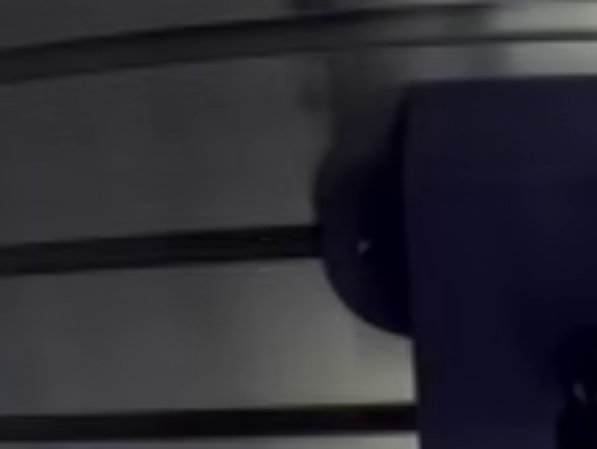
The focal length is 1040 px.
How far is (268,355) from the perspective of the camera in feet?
0.858

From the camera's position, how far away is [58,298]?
0.864 ft

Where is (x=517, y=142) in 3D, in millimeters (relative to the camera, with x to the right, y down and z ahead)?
(39, -15, 184)

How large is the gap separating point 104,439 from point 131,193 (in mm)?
73

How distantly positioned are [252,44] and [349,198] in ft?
0.140

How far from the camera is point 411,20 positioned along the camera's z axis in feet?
0.764

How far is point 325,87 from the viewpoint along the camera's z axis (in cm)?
23.5

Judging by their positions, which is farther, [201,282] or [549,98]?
[201,282]

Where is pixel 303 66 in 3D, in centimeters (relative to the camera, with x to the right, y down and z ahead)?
(0.1, -3.6, 23.4)

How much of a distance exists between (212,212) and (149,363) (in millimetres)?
46

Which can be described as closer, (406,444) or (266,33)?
(266,33)

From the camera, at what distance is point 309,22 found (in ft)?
0.776

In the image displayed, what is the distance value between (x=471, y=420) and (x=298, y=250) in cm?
8.4

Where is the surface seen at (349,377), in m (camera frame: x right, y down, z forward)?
(0.013, 0.039, 0.261)

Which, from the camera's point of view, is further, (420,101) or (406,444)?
(406,444)

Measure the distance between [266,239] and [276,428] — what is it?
0.173 ft

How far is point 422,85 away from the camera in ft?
0.756

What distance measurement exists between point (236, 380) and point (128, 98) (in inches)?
3.03

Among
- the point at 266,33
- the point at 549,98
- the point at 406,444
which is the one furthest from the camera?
the point at 406,444

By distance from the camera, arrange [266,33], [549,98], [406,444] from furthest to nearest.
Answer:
[406,444]
[266,33]
[549,98]

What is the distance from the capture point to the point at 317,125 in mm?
239

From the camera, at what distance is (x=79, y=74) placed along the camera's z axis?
243 mm

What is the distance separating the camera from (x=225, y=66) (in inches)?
9.30
